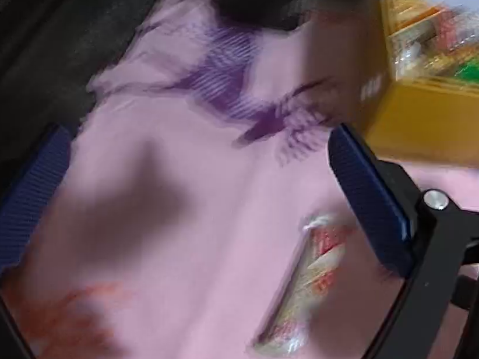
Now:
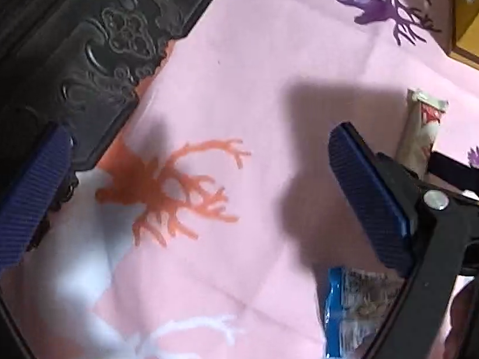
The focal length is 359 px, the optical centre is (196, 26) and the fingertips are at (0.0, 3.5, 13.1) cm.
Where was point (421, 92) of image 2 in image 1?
[317, 217]
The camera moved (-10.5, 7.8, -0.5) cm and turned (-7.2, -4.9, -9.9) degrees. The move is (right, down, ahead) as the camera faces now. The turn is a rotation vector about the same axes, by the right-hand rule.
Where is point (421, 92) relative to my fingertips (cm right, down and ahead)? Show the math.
In image 1: (317, 217)
Lens distortion: too large to triangulate
Depth ≈ 27.2 cm
Right of the camera ≈ 20.2 cm
Down from the camera ≈ 5.9 cm
From the fingertips = (right, down, depth) - fingertips = (20.2, 5.9, 27.2) - (0.0, 3.5, 13.1) = (20.2, 2.4, 14.1) cm
Would the fingertips close on that exact spot? no
